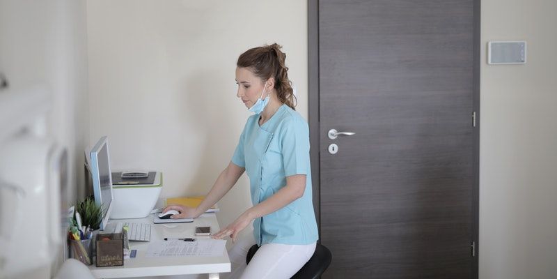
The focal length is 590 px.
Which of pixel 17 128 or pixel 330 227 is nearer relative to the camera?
pixel 17 128

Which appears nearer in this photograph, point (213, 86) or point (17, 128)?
point (17, 128)

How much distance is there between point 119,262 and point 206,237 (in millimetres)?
418

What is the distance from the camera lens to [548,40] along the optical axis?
10.8 ft

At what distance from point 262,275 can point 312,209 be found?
35 cm

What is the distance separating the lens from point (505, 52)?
10.6 ft

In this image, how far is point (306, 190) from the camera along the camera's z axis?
2211 millimetres

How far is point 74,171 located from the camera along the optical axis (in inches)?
88.0

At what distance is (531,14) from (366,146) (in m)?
1.20

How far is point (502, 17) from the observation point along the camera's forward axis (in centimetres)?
323

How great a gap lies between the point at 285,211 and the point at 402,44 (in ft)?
4.57

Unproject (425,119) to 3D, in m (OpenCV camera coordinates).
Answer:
(0.80, -0.11, 3.19)

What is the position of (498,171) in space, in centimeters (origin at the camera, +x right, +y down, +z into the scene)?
(124, 18, 330)

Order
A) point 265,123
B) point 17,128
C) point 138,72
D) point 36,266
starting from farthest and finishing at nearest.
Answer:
point 138,72 > point 265,123 > point 36,266 > point 17,128

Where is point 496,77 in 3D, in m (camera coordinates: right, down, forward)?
(1.21, -0.35, 3.24)

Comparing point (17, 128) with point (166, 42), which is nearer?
point (17, 128)

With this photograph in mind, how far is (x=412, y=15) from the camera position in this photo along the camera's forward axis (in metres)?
3.12

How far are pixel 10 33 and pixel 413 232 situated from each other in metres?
2.62

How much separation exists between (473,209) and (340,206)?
2.58ft

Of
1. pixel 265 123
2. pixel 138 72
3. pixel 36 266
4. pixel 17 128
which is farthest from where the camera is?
pixel 138 72

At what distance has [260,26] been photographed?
9.82 feet

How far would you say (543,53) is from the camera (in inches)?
129

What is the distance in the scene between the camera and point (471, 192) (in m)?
3.28
